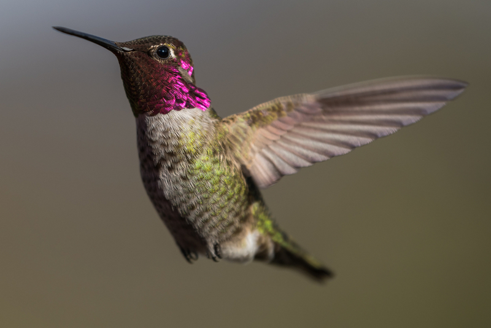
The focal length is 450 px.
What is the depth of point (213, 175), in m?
0.111
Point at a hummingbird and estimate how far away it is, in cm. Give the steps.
Pixel: (247, 146)
Opposite edges: (139, 152), (461, 91)
Apparent size = sqrt((461 - 139)^2 + (152 - 91)^2) = 328 px
Real size: about 8.1 cm
Depth = focal length * real size / apparent size = 450 * 8.1 / 328 = 11.1 cm
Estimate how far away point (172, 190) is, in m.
0.108
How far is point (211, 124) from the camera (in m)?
0.112
